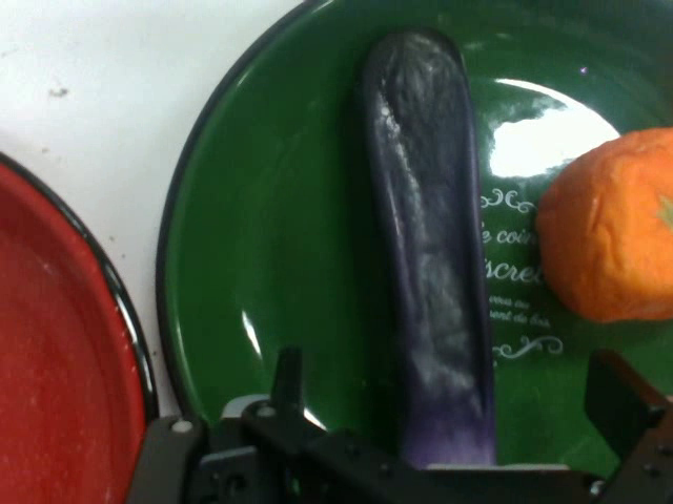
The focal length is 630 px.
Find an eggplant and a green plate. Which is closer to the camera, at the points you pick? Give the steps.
Eggplant: at (430, 242), depth ≈ 20.7 cm
Green plate: at (263, 242), depth ≈ 23.4 cm
Compare the depths: 20.7 < 23.4
Answer: eggplant
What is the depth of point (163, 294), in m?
0.214
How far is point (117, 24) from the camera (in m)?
0.260
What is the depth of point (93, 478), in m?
0.229
